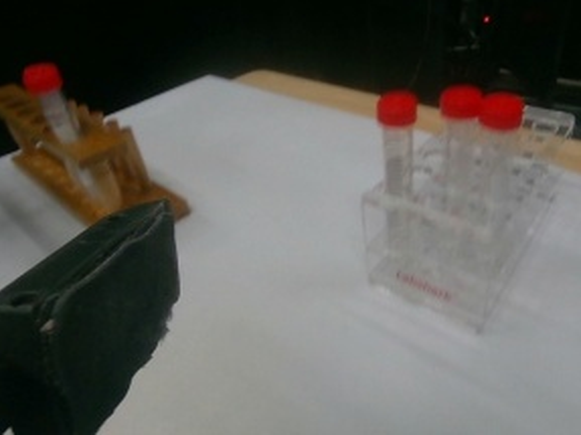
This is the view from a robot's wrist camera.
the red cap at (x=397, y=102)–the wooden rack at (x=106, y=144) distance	21.5 centimetres.
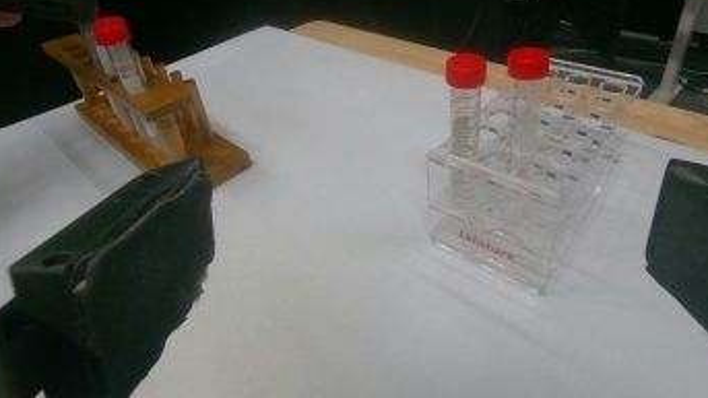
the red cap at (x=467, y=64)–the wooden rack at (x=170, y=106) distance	21.2 centimetres.
